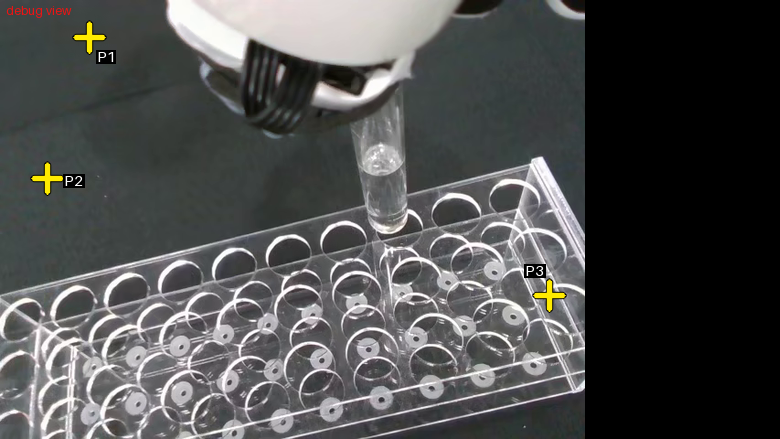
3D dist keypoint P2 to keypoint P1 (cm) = 13.8
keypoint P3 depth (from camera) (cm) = 25.3
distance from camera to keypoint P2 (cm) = 37.6
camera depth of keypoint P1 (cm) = 44.7
